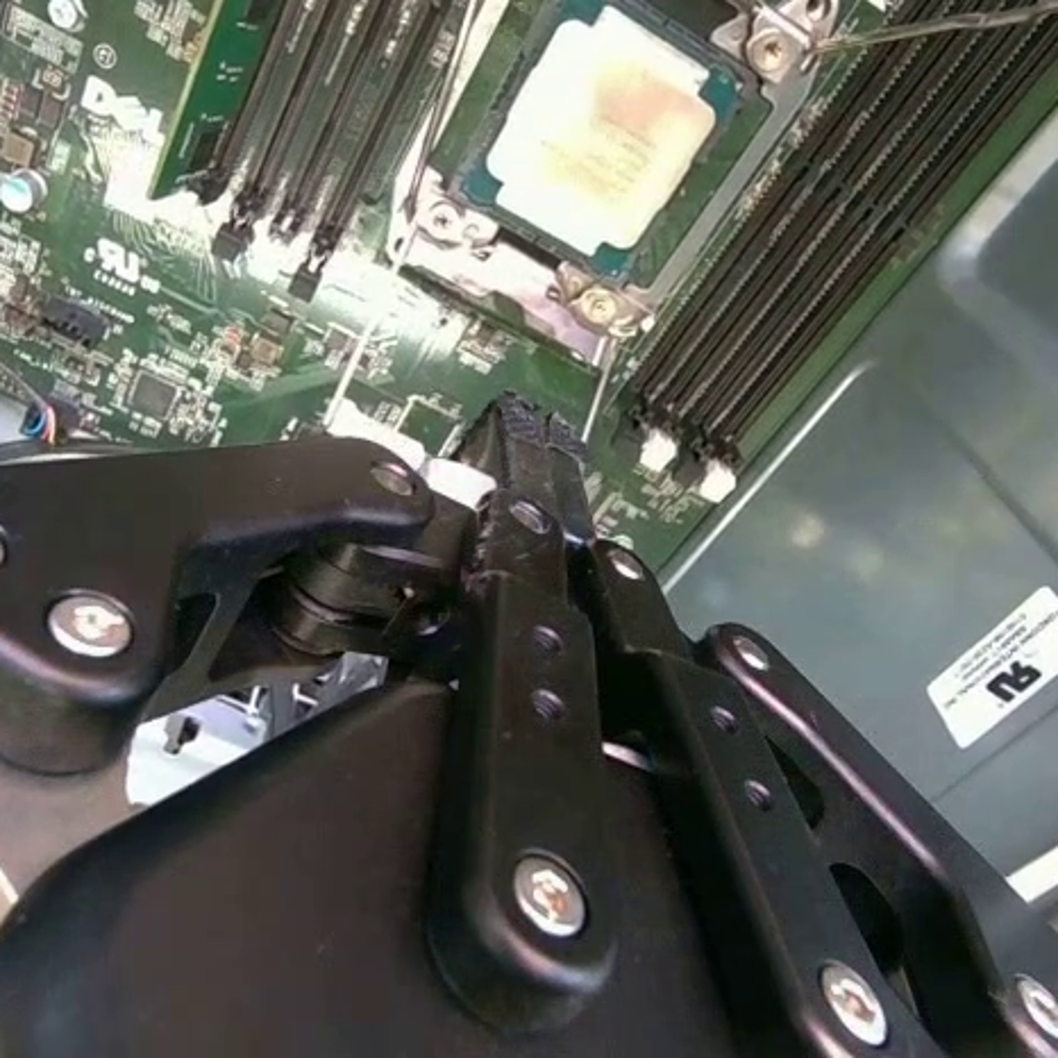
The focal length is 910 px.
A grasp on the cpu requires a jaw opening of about four centimetres.
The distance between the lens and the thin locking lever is nineteen centimetres.
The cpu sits twenty-one centimetres from the camera.
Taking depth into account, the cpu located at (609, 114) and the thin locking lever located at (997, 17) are nine centimetres apart.
